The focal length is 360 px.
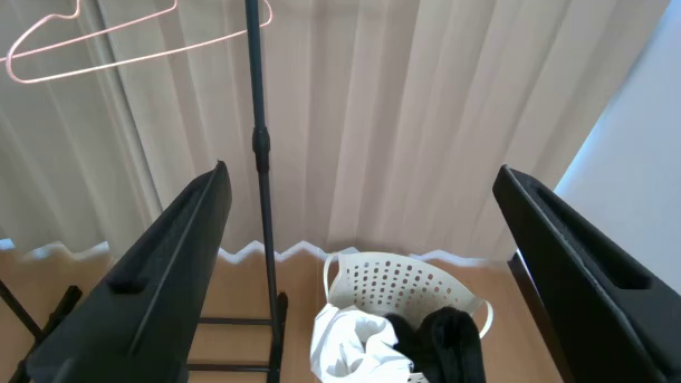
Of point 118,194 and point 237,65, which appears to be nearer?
point 237,65

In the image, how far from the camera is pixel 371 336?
0.937 meters

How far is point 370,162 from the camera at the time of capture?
125.3 centimetres

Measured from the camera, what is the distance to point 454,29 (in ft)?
3.144

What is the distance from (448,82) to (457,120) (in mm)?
136

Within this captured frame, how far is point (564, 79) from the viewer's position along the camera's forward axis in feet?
3.484

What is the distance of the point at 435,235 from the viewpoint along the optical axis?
1.492 m

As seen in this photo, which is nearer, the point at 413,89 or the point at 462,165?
the point at 413,89

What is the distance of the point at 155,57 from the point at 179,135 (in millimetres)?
248

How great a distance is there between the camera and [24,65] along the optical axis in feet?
3.215

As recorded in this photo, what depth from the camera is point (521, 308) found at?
56.85 inches

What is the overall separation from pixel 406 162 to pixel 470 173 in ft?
0.780

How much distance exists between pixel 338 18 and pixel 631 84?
2.812 ft

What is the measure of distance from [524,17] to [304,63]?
0.593 m

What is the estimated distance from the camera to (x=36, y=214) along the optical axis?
1.362 m

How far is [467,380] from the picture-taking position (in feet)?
2.753

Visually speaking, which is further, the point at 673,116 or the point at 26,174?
the point at 26,174

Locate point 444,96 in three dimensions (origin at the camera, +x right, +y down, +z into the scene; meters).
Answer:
(0.310, -0.281, 1.086)

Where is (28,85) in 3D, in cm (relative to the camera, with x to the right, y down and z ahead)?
(-88.4, -30.1, 102.3)

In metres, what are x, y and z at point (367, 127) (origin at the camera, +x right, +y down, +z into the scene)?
(0.088, -0.202, 1.165)

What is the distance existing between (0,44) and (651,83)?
5.683ft
